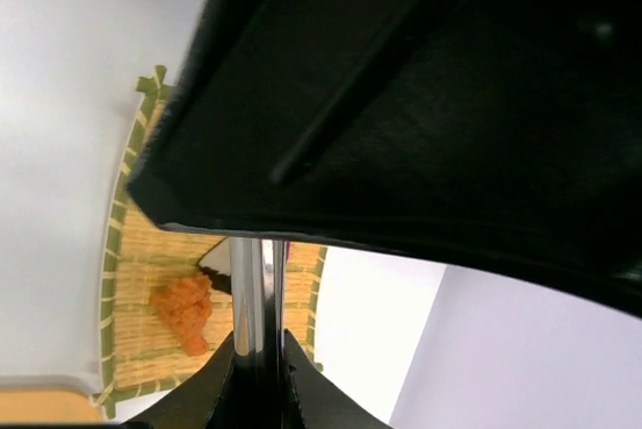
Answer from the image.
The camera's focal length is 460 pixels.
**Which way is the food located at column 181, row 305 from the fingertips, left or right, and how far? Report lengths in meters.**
Left: 0.054 meters

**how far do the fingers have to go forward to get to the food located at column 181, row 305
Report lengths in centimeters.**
9.8 centimeters

